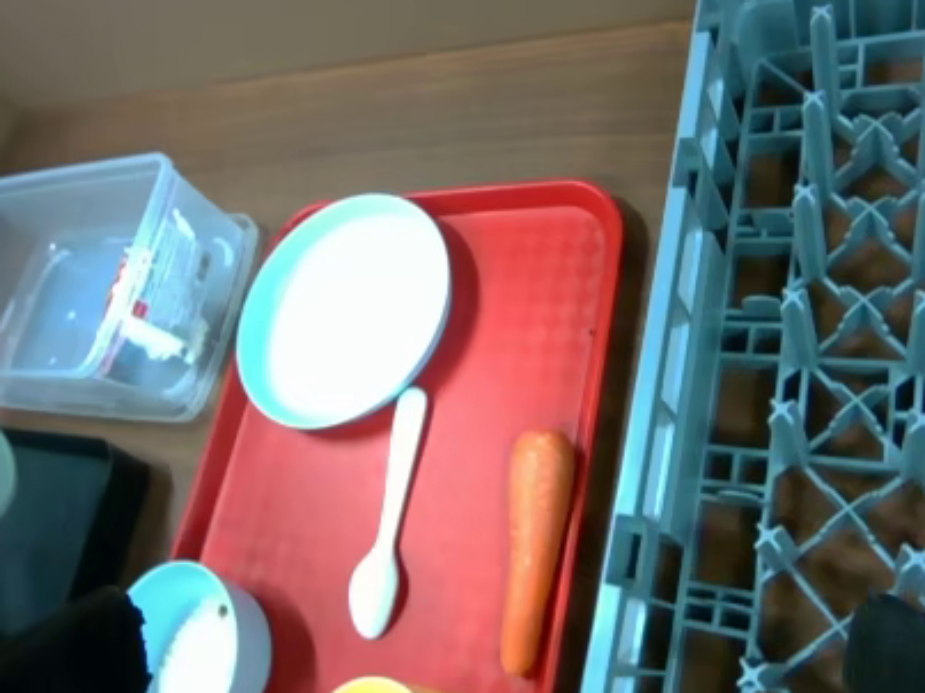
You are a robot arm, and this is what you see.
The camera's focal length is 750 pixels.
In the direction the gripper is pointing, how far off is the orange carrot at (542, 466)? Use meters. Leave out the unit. 0.273
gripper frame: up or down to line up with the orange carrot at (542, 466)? down
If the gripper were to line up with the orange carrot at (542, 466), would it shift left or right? right
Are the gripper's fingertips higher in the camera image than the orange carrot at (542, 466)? no
